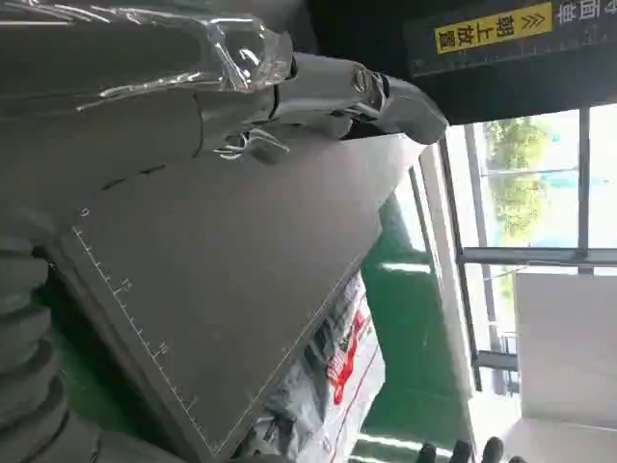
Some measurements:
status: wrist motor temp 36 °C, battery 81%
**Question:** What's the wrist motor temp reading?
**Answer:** The wrist motor temp is 36 °C.

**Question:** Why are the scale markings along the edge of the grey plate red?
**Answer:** They aren't red, the scale markings on the grey plate are white.

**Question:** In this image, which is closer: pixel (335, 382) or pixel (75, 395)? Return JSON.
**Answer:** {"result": "pixel (75, 395)"}

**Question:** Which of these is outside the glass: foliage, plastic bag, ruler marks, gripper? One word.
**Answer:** Foliage

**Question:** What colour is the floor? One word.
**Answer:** Green

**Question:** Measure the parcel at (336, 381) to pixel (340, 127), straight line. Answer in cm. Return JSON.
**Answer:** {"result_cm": 28.4}

